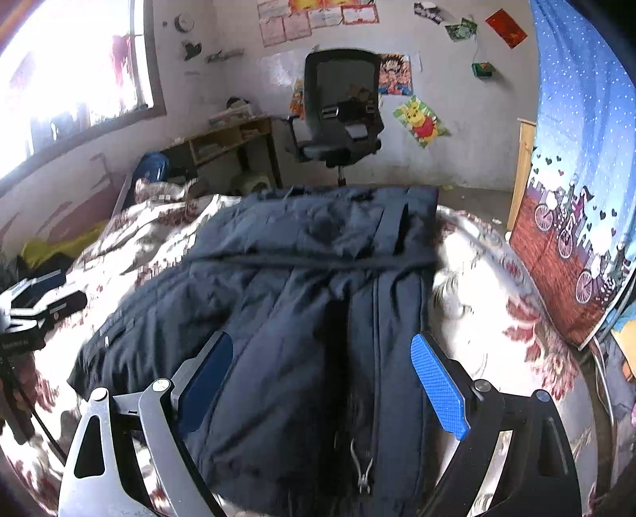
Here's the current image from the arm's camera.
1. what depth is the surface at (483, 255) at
32.0 cm
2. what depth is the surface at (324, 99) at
95.7 cm
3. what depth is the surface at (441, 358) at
8.4 cm
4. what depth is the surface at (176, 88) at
111.2 cm
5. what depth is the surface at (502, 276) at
27.7 cm
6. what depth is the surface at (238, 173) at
202.0 cm
